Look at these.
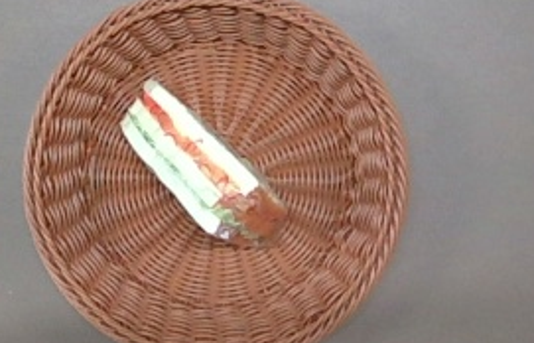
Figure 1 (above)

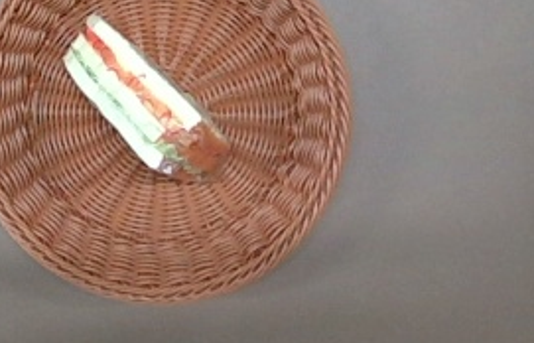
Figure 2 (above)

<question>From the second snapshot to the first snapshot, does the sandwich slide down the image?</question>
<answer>Yes.</answer>
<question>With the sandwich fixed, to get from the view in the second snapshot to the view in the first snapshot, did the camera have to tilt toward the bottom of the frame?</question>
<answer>No.</answer>
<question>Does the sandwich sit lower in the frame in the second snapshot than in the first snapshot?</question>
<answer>No.</answer>
